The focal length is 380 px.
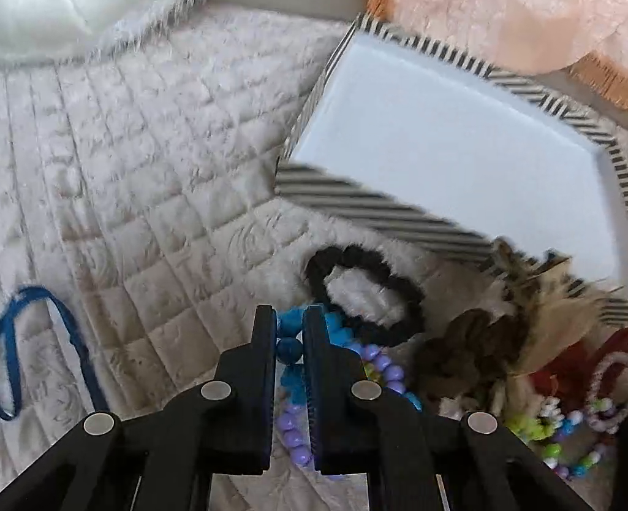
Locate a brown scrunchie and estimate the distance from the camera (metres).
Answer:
(469, 349), 0.174 metres

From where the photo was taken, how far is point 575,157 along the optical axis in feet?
1.102

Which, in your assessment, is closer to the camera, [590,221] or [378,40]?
[590,221]

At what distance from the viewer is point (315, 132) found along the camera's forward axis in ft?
0.905

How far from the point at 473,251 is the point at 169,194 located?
0.657ft

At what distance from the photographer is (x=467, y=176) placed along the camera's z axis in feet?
0.923

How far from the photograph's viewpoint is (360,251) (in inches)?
8.71

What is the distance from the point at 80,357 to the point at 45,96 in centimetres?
25.7

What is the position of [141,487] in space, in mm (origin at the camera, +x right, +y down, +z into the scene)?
(-29, 41, 51)

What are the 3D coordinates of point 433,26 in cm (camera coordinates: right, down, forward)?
(15.0, -27.2, 38.0)

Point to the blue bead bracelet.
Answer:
[291, 349]

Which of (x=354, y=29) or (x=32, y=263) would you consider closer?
(x=32, y=263)

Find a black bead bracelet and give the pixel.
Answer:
(365,282)

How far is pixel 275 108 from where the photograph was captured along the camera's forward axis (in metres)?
0.296

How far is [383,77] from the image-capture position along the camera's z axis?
327 millimetres

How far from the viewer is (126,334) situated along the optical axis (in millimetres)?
183

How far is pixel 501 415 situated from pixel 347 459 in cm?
15.5

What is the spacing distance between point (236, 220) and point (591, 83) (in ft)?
1.659

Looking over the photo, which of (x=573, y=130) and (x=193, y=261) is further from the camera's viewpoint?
(x=573, y=130)

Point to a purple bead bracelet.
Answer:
(291, 426)

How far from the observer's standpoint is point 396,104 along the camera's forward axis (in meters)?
0.311
